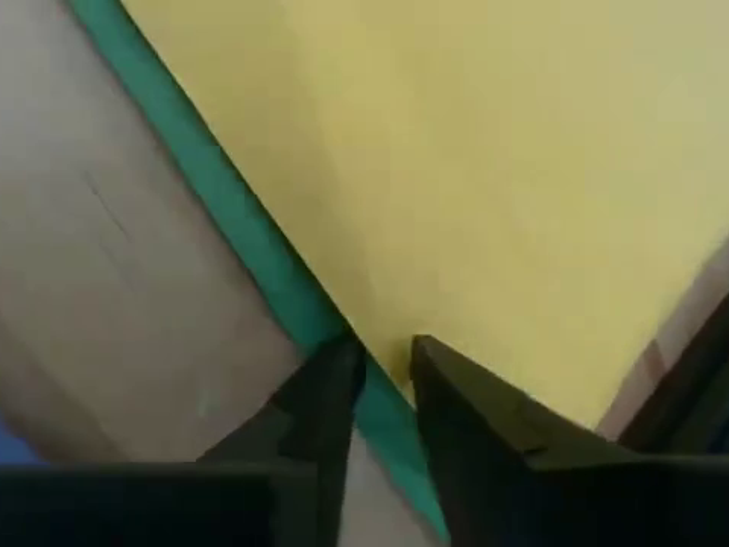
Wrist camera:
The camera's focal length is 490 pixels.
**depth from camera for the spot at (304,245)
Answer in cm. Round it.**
Approximately 10cm.

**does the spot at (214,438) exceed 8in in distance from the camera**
no

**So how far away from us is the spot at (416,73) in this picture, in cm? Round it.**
I'd estimate 11cm.

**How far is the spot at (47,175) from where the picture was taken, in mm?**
Estimated at 81mm.

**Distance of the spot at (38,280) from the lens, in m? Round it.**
The spot at (38,280) sits about 0.08m away.

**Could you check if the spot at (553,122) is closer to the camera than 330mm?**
yes

